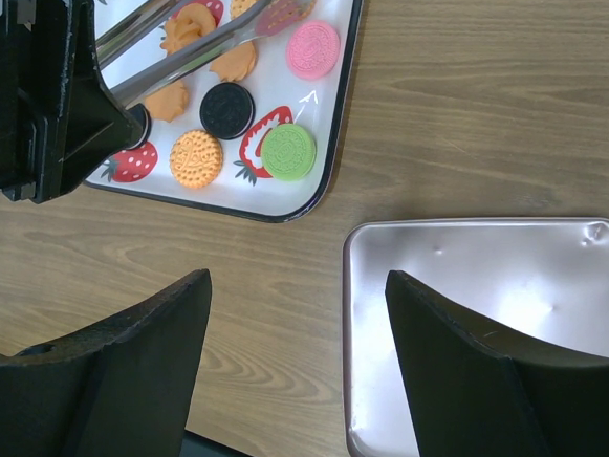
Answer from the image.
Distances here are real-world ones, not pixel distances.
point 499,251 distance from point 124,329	10.2 inches.
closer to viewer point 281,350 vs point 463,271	Point 463,271.
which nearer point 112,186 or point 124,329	Point 124,329.
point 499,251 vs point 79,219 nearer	Point 499,251.
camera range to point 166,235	14.5 inches.
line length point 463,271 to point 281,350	6.1 inches.
